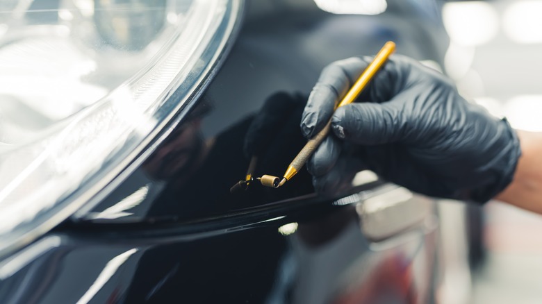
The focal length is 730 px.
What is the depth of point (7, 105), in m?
0.461
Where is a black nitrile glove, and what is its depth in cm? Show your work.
Location: (407, 134)
Edge pixels: (305, 109), (515, 161)
Size in pixels = √((515 − 305)² + (161 − 109)²) = 216 px
True size ≈ 16.8 cm
Depth = focal length × true size / size in pixels = 730 × 16.8 / 216 = 56.8 cm
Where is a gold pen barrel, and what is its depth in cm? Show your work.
Location: (345, 102)
Edge pixels: (279, 185), (392, 42)
Size in pixels = √((392 − 279)² + (185 − 42)²) = 182 px
True size ≈ 12.8 cm
Depth = focal length × true size / size in pixels = 730 × 12.8 / 182 = 51.3 cm
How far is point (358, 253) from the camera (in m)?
0.524
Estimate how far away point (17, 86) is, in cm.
46.7
